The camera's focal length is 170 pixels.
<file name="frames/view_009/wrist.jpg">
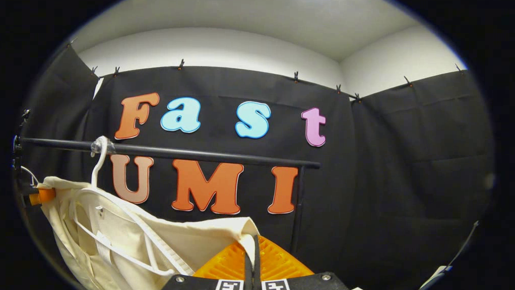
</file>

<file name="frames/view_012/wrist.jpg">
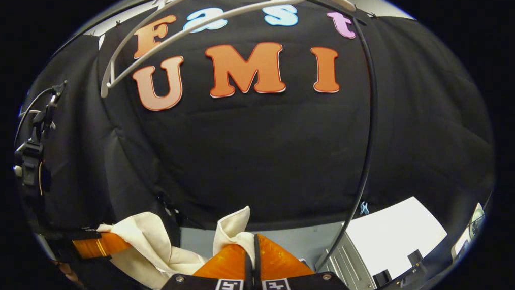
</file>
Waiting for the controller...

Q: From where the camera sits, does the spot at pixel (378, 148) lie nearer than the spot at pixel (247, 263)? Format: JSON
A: {"estimate": false}
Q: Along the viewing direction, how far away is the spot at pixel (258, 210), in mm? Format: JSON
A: {"estimate_mm": 1105}
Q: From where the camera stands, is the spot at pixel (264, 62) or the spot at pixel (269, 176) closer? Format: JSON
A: {"estimate": "spot at pixel (264, 62)"}
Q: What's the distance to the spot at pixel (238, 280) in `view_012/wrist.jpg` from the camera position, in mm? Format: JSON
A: {"estimate_mm": 59}
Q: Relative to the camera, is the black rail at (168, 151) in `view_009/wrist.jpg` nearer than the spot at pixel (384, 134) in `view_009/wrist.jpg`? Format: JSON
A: {"estimate": true}
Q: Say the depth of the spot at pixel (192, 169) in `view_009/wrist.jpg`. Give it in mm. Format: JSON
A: {"estimate_mm": 791}
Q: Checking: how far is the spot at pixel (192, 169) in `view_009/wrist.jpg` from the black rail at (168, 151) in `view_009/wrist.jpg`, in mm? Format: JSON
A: {"estimate_mm": 605}
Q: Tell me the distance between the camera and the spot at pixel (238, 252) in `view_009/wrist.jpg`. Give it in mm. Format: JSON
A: {"estimate_mm": 97}
